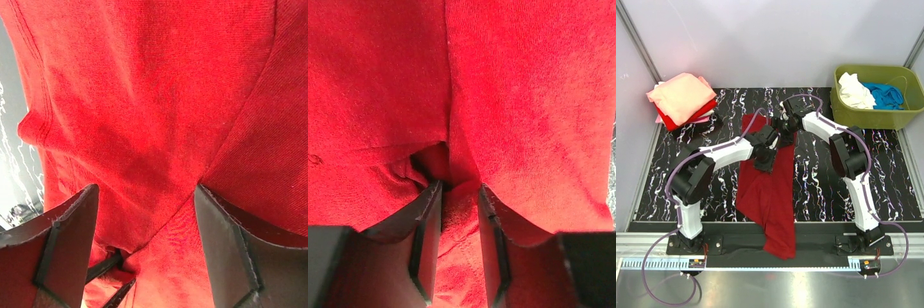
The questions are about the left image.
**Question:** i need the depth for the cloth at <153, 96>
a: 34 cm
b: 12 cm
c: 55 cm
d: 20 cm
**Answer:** b

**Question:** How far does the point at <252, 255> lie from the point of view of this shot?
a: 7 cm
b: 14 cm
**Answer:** a

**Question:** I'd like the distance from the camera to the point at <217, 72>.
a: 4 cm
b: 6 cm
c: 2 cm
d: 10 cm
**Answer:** d

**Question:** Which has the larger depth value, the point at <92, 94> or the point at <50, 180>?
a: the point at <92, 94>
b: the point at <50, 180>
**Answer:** b

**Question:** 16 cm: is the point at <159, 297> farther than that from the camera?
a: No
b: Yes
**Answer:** b

